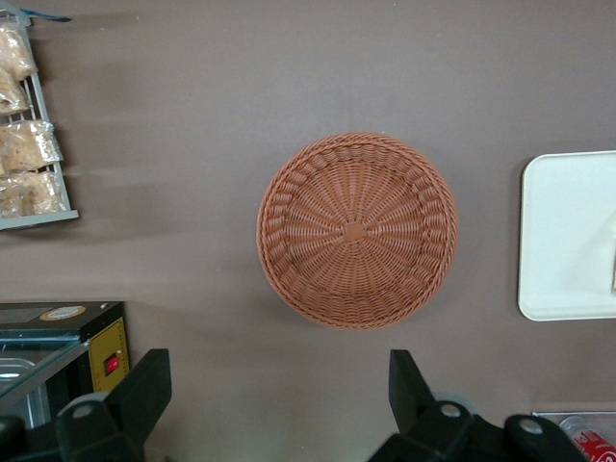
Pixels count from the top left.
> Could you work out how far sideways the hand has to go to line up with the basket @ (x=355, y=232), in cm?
Right 8.6 centimeters
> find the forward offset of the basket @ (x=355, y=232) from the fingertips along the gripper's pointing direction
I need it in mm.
431 millimeters
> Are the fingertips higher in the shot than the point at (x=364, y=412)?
Yes
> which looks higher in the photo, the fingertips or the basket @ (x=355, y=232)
The basket @ (x=355, y=232)
